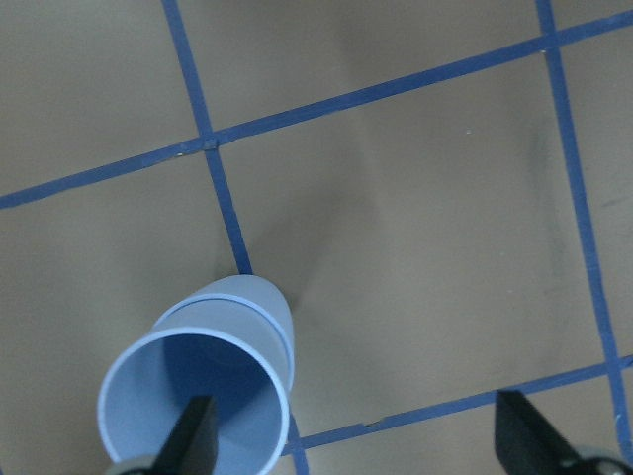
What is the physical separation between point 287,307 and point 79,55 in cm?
22.5

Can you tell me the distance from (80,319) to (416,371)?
0.831 ft

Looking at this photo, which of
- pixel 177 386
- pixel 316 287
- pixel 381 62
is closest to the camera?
pixel 177 386

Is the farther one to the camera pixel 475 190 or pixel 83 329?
pixel 83 329

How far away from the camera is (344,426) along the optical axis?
1.138 ft

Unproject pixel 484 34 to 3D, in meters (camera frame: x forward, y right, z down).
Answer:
(0.305, 0.108, -0.134)

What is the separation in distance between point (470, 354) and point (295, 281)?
0.140 metres

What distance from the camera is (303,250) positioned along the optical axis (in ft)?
1.079

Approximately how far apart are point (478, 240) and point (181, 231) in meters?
0.212

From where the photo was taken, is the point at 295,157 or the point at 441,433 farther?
the point at 441,433

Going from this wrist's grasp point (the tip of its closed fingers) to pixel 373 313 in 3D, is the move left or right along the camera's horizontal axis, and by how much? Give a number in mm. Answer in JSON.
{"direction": "right", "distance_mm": 26}

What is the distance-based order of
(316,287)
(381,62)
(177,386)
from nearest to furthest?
(177,386), (381,62), (316,287)

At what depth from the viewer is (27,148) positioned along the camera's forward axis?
0.323 meters

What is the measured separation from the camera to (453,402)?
0.341m

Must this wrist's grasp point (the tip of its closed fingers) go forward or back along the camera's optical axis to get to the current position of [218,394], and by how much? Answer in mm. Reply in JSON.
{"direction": "forward", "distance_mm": 134}

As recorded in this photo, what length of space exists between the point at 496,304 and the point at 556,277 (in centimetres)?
4.6

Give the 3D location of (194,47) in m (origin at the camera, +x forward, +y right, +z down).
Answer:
(0.311, -0.087, -0.128)

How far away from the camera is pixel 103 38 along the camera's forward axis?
1.021 feet

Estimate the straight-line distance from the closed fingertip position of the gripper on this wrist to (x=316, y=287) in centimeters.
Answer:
17.5

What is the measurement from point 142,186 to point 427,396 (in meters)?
0.259

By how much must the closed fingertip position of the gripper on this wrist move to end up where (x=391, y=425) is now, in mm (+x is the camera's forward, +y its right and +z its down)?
(186, 41, 84)

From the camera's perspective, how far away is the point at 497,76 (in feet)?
1.013

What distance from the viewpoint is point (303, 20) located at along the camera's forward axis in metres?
0.307

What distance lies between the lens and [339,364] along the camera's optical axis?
1.116 feet

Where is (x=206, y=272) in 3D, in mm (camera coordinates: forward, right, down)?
(333, -85, 28)

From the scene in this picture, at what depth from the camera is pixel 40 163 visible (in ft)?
1.064
